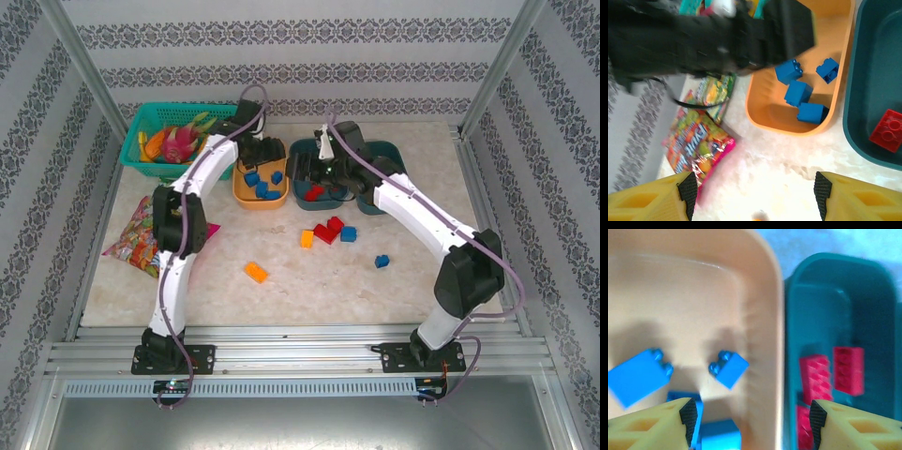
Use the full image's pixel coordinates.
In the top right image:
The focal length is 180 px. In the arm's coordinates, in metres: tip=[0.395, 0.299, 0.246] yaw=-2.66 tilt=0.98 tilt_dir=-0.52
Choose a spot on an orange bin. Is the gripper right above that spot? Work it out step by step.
Orange bin: pixel (759, 117)
Where the gripper would land: (853, 174)
Offset right in the picture ~ -0.141 m
Offset up in the picture ~ 0.105 m
Picture right, in the arm's axes = (cos(yaw), sin(yaw)) = (cos(-2.66), sin(-2.66)) = (-0.886, -0.463)
Picture up, in the arm's axes = (-sin(yaw), cos(yaw)) = (0.463, -0.886)
Move = offset right * picture right + offset up * picture up = -0.141 * (-0.886, -0.463) + 0.105 * (0.463, -0.886) = (0.174, -0.028) m
Goal = tip + move = (0.395, 0.299) + (0.174, -0.028) = (0.569, 0.271) m
Distance to move = sqrt(0.174**2 + (-0.028)**2) = 0.176 m
Lined up (within 0.02 m)? 0.176 >= 0.02, so no
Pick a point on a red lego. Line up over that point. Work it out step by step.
Red lego: pixel (887, 130)
Where the gripper would land: (853, 174)
Offset right in the picture ~ 0.053 m
Offset up in the picture ~ 0.055 m
Picture right, in the arm's axes = (cos(yaw), sin(yaw)) = (cos(-2.66), sin(-2.66)) = (-0.886, -0.463)
Picture up, in the arm's axes = (-sin(yaw), cos(yaw)) = (0.463, -0.886)
Move = offset right * picture right + offset up * picture up = 0.053 * (-0.886, -0.463) + 0.055 * (0.463, -0.886) = (-0.021, -0.073) m
Goal = tip + move = (0.395, 0.299) + (-0.021, -0.073) = (0.374, 0.226) m
Distance to move = sqrt((-0.021)**2 + (-0.073)**2) = 0.076 m
Lined up before the move (within 0.02 m)? 0.076 >= 0.02, so no
